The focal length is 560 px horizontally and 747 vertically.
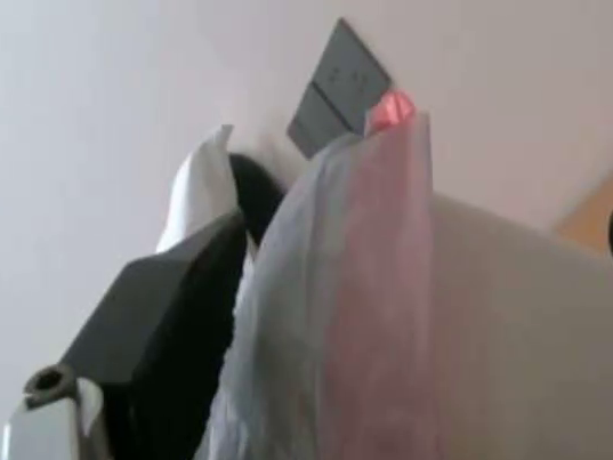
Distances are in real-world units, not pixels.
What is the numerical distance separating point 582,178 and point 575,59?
104 millimetres

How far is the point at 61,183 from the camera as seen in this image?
3.823ft

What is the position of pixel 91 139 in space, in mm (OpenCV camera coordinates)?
(-383, -123, 1057)

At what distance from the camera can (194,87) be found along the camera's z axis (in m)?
0.870

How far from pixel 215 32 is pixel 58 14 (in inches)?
13.24

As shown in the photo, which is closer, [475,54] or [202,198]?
[475,54]

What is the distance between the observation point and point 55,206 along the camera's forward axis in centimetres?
121.2

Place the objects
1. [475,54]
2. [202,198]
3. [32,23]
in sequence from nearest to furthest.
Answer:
1. [475,54]
2. [202,198]
3. [32,23]

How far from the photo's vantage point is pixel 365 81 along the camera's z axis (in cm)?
70.4

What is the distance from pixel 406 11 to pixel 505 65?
125 millimetres

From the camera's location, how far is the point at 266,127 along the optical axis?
2.694ft

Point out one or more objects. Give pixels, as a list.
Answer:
- bag (345, 363)

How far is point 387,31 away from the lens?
66.3cm

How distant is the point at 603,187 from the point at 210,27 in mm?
548

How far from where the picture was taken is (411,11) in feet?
2.090

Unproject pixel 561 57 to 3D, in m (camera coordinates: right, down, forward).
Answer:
(0.272, -0.139, 0.561)

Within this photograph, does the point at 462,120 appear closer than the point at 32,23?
Yes

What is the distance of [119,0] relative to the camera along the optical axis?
2.923 feet
